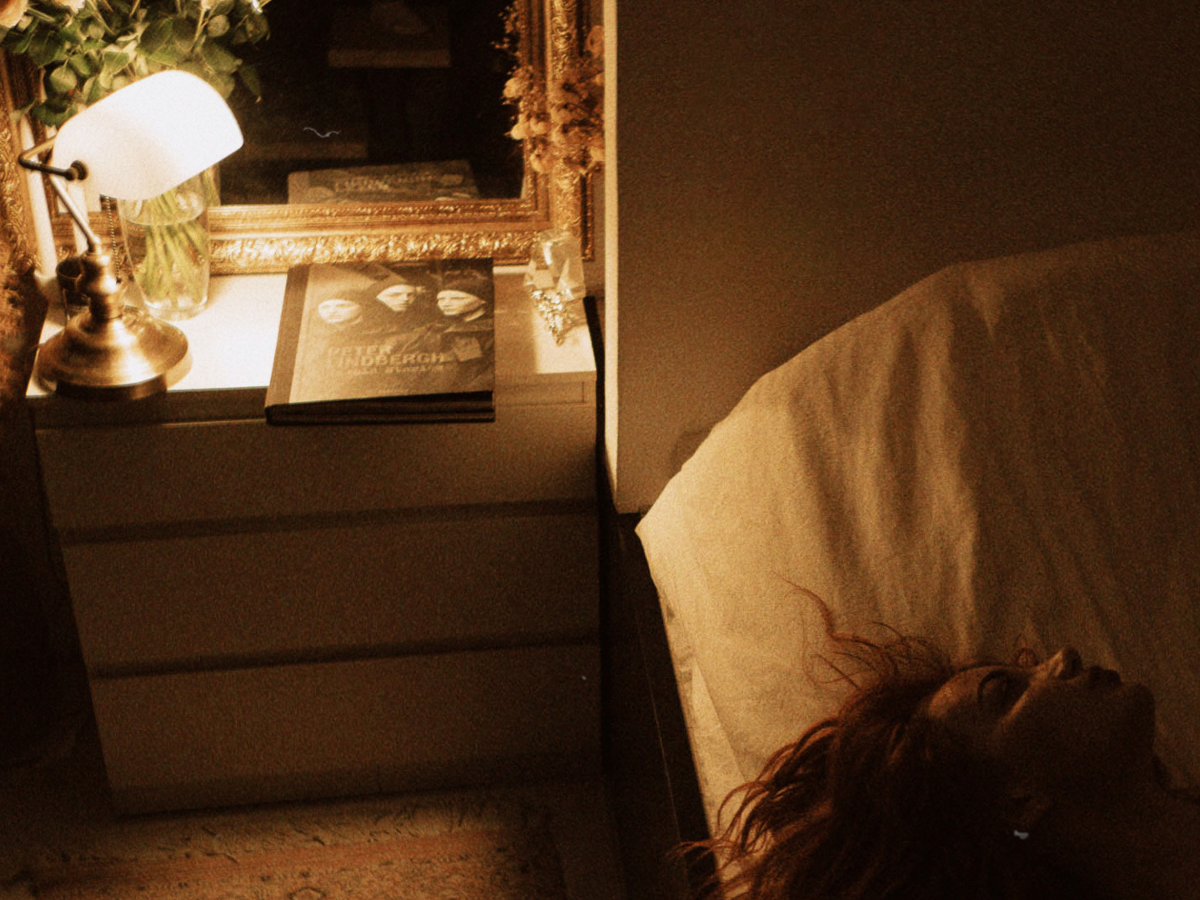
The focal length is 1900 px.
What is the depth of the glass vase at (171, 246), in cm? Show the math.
Endpoints: (190, 177), (189, 318)
Real span ≈ 17.9 cm
Span in pixels = sqrt((190 - 189)^2 + (318 - 177)^2) = 141 px
Depth = focal length * real span / span in pixels = 1900 * 17.9 / 141 = 241.2 cm
